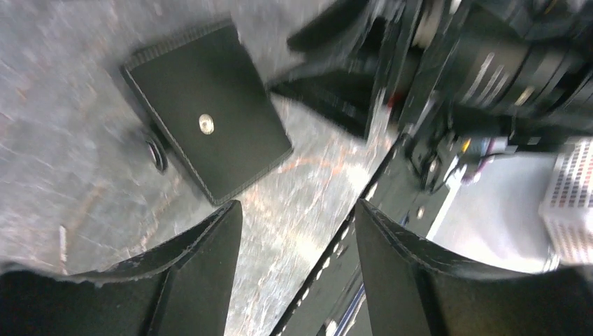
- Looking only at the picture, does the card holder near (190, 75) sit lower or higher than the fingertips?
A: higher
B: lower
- A
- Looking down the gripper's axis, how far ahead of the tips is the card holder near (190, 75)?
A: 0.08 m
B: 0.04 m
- A
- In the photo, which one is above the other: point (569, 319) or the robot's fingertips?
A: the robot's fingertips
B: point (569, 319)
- A
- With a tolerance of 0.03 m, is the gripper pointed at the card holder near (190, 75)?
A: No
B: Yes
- A
